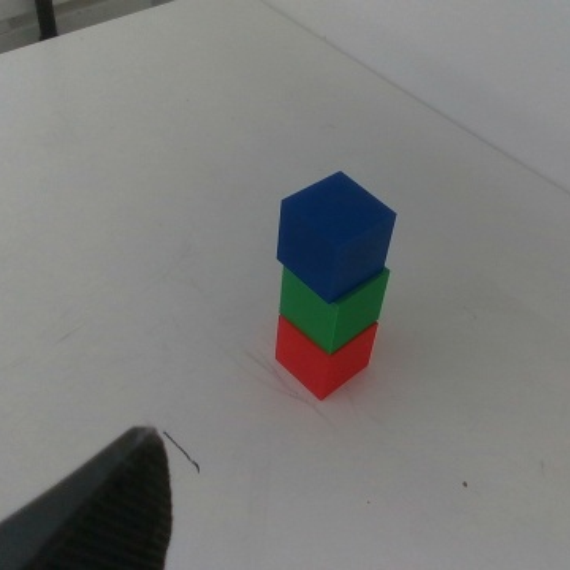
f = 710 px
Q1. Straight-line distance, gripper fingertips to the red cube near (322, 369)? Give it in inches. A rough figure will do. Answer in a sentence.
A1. Measured from the fingertips, the red cube near (322, 369) is 15 inches away.

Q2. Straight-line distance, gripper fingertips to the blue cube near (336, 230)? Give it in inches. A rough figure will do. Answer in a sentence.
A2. Measured from the fingertips, the blue cube near (336, 230) is 12 inches away.

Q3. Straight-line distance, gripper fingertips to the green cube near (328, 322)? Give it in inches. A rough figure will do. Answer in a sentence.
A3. Measured from the fingertips, the green cube near (328, 322) is 13 inches away.

